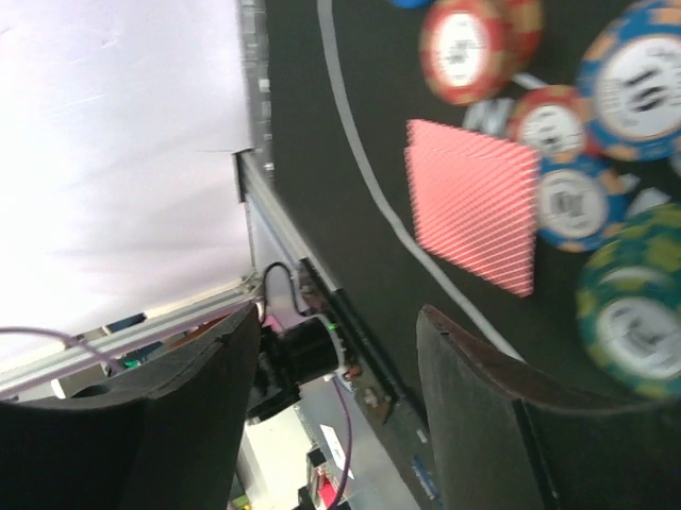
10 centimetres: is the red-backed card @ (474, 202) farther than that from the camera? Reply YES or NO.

YES

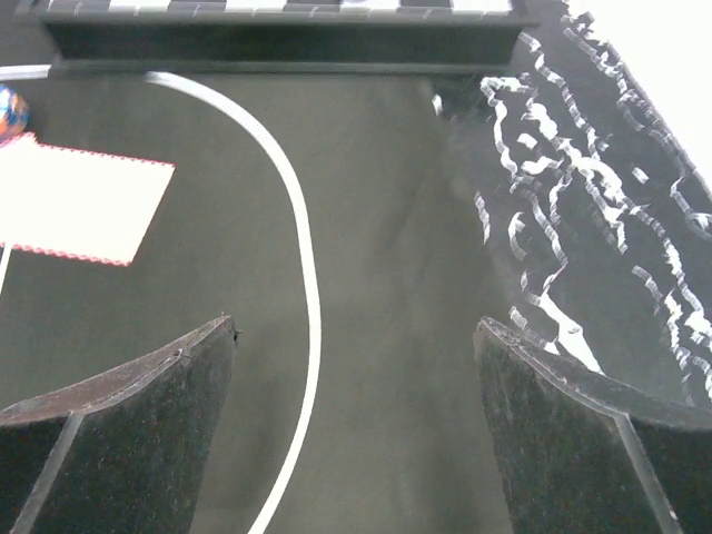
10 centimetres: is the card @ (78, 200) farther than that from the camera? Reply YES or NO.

YES

